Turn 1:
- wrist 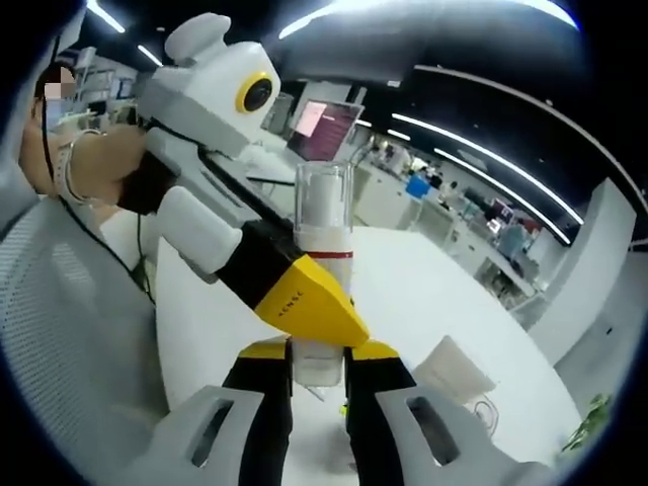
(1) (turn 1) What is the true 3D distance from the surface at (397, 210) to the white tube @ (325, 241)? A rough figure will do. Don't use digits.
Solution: two hundred sixty-eight centimetres
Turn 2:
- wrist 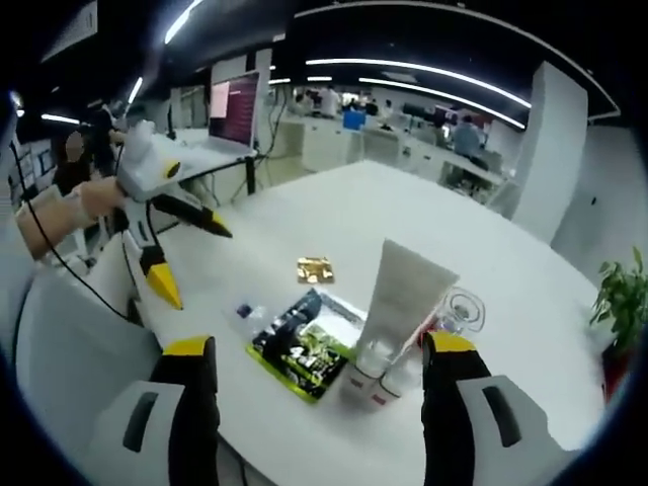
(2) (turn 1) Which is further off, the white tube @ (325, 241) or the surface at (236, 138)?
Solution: the surface at (236, 138)
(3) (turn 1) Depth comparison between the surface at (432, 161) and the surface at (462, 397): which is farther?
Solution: the surface at (432, 161)
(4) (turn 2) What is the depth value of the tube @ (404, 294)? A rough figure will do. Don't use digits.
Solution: fifteen centimetres
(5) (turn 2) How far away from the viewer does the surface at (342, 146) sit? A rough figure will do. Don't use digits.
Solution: two hundred forty-seven centimetres
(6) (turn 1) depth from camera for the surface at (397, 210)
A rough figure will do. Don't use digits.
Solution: two hundred fifty-five centimetres
